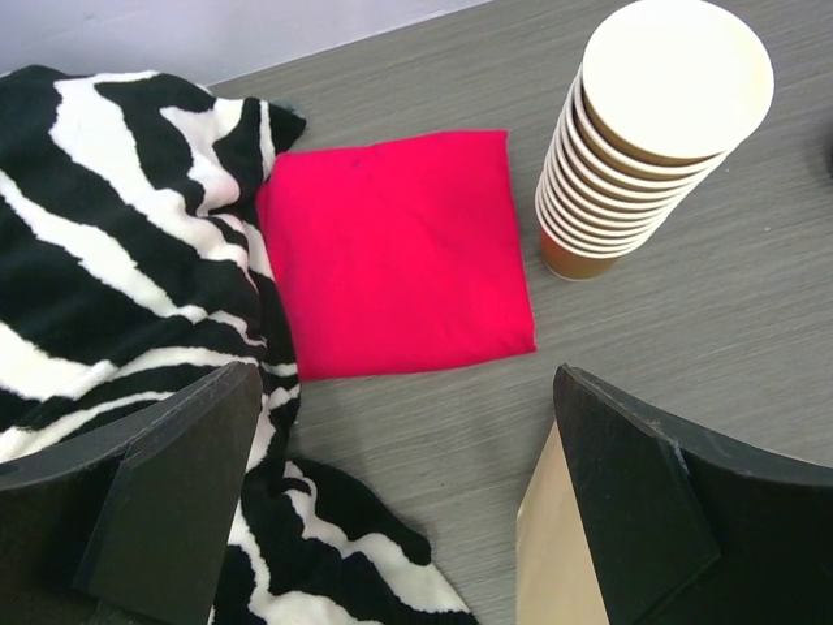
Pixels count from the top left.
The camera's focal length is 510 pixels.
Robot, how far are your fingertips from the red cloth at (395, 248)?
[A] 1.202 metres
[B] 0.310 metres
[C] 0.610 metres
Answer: B
